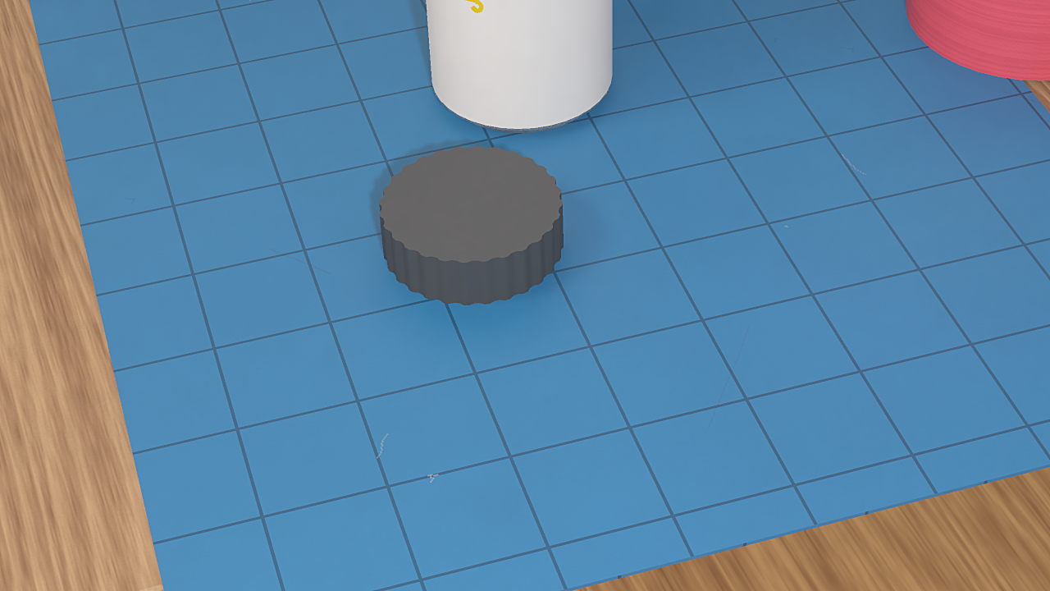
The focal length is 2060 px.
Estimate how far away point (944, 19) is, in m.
0.755
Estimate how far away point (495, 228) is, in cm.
66.9
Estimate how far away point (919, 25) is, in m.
0.771
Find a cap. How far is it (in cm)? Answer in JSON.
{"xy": [472, 225], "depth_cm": 67.1}
